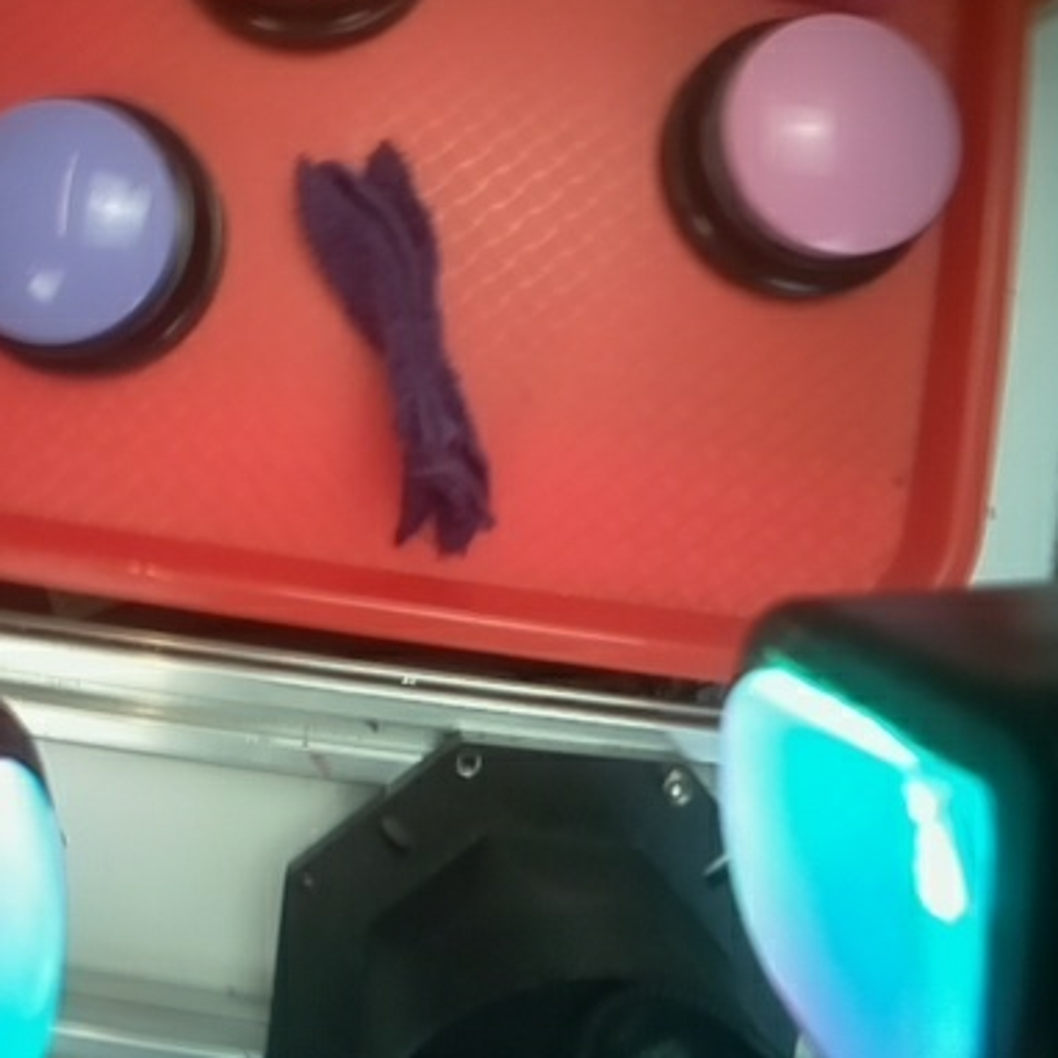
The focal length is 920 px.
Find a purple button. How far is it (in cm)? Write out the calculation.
Pixel: (65, 211)
Endpoints: (63, 101), (63, 347)
Span in the image = 347 − 101 = 246 px
True span ≈ 6.6 cm
Distance = focal length × true span / span in the image = 920 × 6.6 / 246 = 24.7 cm
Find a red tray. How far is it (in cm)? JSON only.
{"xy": [715, 450], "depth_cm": 27.6}
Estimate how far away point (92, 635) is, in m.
0.263
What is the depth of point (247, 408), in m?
0.272
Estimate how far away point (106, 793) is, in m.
0.267
